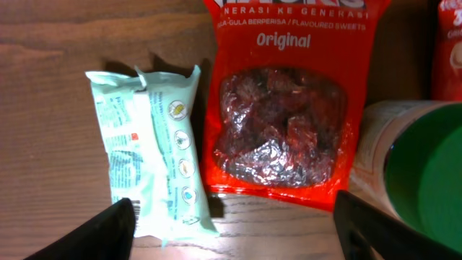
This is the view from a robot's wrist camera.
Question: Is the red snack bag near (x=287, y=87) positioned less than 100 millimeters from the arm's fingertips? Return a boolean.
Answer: True

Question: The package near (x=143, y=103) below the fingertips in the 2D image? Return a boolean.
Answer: False

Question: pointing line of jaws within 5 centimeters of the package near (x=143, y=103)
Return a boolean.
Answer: False

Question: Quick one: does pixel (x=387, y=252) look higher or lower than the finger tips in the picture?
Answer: Lower

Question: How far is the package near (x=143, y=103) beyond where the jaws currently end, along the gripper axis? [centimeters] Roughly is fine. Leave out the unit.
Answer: 7

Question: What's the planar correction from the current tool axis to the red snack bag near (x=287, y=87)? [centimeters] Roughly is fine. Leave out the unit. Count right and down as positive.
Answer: [3, -4]

